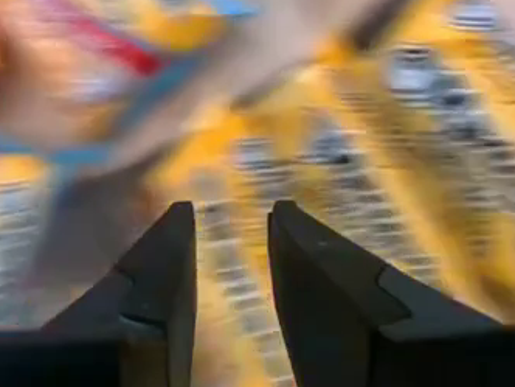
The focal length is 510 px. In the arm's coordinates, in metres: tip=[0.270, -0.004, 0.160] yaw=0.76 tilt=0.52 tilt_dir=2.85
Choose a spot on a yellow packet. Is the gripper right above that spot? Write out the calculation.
Yellow packet: at (231, 277)
Spot straight below the gripper: (298, 207)
Offset right in the image ~ -0.014 m
Offset up in the image ~ -0.020 m
Image right, in the arm's axes = (cos(yaw), sin(yaw)) = (cos(0.76), sin(0.76)) = (0.725, 0.689)
Image up, in the arm's axes = (-sin(yaw), cos(yaw)) = (-0.689, 0.725)
Move = offset right * image right + offset up * image up = -0.014 * (0.725, 0.689) + (-0.020) * (-0.689, 0.725) = (0.004, -0.024) m
Goal = tip + move = (0.270, -0.004) + (0.004, -0.024) = (0.274, -0.028) m
Distance to move = sqrt(0.004**2 + (-0.024)**2) = 0.024 m
Lined up (within 0.02 m)? 0.024 >= 0.02, so no
